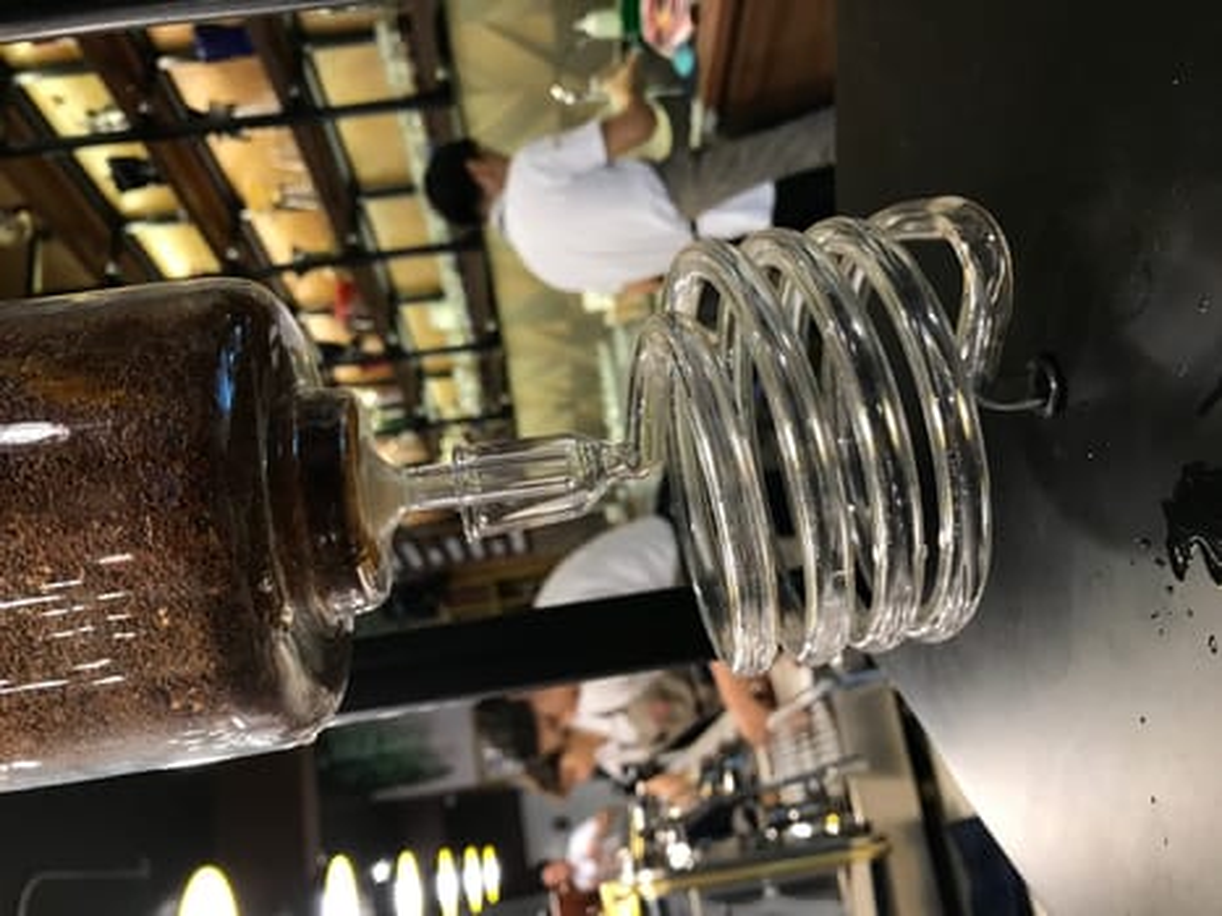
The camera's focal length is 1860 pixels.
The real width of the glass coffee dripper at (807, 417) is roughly 16.3cm.
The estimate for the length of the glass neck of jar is 8.5cm.
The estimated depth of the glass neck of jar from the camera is 68.9cm.
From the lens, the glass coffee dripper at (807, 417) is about 67.0cm away.
